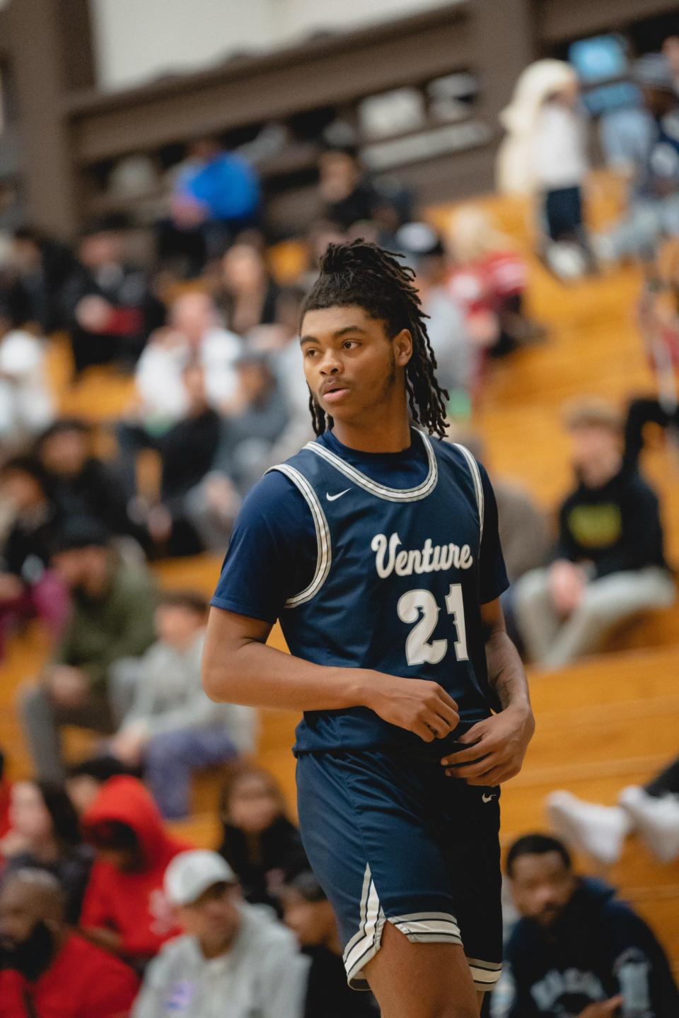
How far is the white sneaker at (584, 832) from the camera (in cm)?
1008.6
